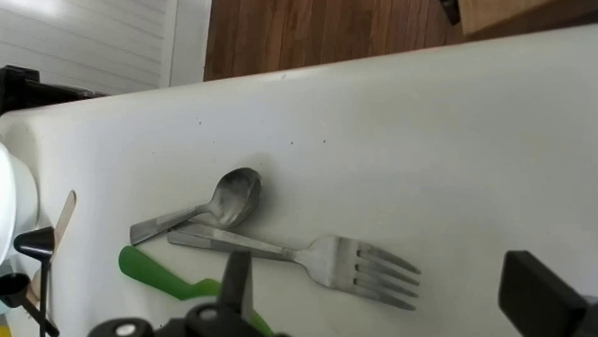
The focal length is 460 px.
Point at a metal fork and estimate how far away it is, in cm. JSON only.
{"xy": [328, 260], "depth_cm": 23.7}
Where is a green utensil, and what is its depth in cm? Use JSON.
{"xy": [155, 272], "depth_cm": 33.6}
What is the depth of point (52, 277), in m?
0.46
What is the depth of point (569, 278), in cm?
16.6
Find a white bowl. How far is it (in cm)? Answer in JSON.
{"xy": [0, 206], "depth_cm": 51.2}
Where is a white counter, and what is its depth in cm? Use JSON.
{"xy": [483, 140], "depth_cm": 18.9}
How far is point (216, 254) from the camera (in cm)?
29.6
